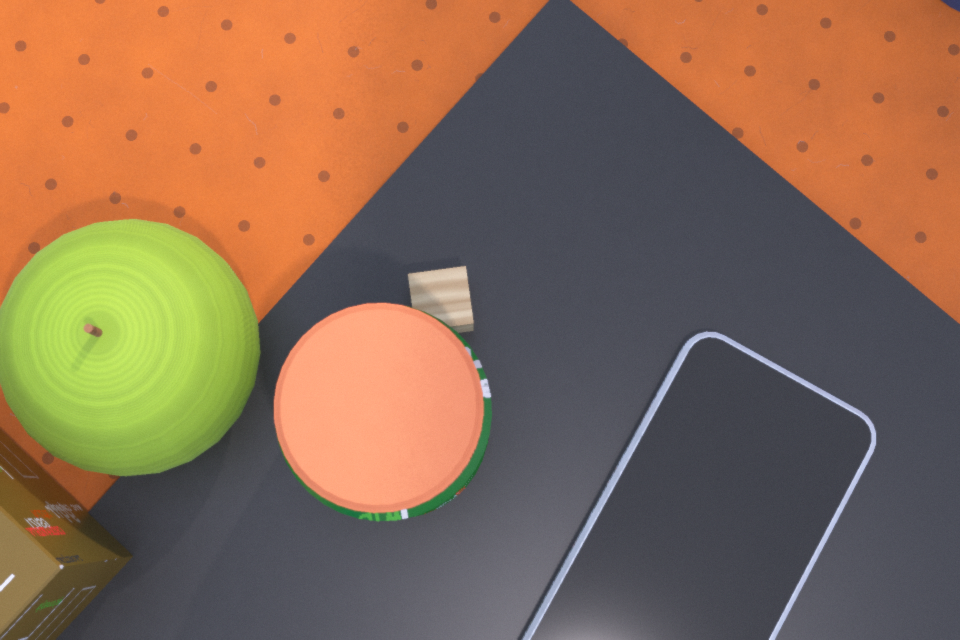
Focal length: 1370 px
The jar seen at (x=383, y=412) appears at a camera distance of 35.9 centimeters.
distance from the surface at (x=610, y=584) to the cube seen at (x=444, y=296) is roughly 10.7 centimeters
The 3D distance between the surface at (x=300, y=430) and the jar seen at (x=383, y=412) comes to 2.2 centimeters.
Measured point to point, the surface at (x=718, y=382) and the surface at (x=390, y=484) are 14.1 centimeters apart.
As the crow flies, the surface at (x=171, y=349) to the surface at (x=259, y=429) is 7.3 centimeters.
Of the surface at (x=390, y=484) and the cube seen at (x=444, y=296), the more distant from the viewpoint is the cube seen at (x=444, y=296).
